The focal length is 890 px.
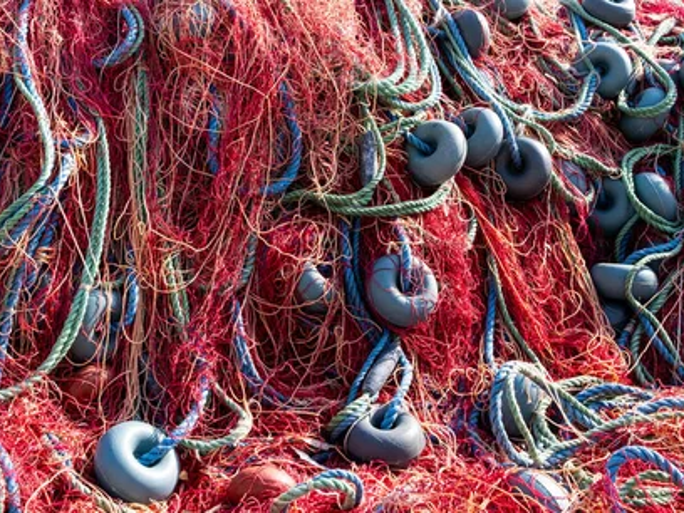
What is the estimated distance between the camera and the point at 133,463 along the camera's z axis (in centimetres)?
231

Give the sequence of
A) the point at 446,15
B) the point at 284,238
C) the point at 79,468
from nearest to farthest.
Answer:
the point at 79,468 < the point at 284,238 < the point at 446,15

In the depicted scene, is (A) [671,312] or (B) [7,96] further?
(A) [671,312]

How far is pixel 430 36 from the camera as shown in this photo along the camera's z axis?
136 inches

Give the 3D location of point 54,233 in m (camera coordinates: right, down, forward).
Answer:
(-0.87, -0.07, 2.66)

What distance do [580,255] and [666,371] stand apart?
1.65 feet

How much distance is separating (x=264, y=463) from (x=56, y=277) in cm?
84

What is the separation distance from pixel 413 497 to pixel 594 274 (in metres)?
1.35

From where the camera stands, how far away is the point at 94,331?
2627mm

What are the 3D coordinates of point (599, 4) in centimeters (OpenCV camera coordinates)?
(112, -110, 393)

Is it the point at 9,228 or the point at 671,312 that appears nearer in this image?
the point at 9,228

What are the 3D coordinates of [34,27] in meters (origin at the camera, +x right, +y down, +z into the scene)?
(-1.00, -0.74, 2.84)

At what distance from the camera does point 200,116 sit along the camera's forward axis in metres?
2.90

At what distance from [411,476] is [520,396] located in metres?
0.45

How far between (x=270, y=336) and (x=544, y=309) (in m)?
0.99

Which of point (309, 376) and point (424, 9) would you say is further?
point (424, 9)

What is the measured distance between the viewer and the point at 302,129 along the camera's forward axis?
2944 millimetres

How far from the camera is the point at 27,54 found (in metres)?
2.74

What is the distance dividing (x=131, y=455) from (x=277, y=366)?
0.61 m

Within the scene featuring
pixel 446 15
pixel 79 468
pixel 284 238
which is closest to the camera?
pixel 79 468

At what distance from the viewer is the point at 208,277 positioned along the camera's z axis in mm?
2766

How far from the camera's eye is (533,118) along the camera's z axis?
11.0 feet

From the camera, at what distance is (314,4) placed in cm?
311
